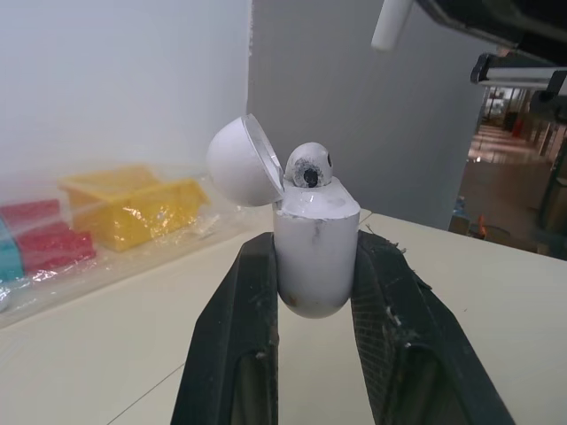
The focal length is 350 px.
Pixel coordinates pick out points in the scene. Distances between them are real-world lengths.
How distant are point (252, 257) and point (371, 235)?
30 millimetres

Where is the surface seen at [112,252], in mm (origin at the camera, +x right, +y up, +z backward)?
(-196, -49, -400)

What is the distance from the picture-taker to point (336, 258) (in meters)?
0.078

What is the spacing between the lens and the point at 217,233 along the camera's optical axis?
1.620 feet

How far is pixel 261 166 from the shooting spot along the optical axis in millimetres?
73

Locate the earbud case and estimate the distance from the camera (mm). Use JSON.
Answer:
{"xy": [310, 258], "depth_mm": 77}

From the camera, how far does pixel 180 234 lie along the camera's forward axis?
0.458 m

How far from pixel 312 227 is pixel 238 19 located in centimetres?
79.8

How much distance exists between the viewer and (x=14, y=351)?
0.926 ft

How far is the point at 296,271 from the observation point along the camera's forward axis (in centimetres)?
7.9

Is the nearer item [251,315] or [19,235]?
[251,315]

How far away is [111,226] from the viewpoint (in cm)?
40.1

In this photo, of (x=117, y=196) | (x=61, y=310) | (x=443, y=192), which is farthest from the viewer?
(x=443, y=192)

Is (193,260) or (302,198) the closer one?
(302,198)

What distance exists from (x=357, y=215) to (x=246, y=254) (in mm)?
27

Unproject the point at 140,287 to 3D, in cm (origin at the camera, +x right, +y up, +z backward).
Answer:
(-15.5, -8.4, -37.7)

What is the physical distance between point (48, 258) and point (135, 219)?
9.8 centimetres

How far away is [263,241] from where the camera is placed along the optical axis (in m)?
0.086
